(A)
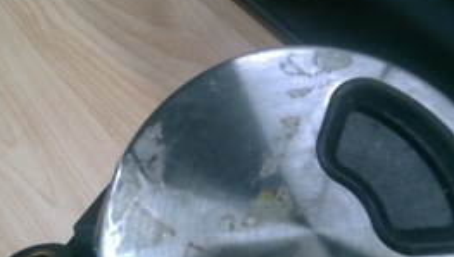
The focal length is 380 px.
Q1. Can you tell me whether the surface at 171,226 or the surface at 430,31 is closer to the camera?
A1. That would be the surface at 171,226.

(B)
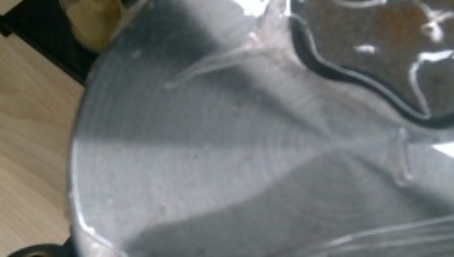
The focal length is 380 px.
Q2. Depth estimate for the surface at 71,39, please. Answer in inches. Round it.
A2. It's 14 inches away.

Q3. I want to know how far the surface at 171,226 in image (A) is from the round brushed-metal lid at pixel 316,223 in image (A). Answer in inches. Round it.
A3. About 1 inch, straight-line.

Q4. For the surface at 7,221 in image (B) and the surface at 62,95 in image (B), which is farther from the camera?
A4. The surface at 62,95 in image (B) is deeper.

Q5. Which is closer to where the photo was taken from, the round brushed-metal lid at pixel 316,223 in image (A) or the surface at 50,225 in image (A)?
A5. the round brushed-metal lid at pixel 316,223 in image (A)

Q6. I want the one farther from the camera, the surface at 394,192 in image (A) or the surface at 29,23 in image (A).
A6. The surface at 29,23 in image (A) is farther.

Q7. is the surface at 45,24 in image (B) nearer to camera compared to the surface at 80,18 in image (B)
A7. no

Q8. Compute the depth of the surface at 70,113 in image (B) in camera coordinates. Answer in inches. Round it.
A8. That's 13 inches.

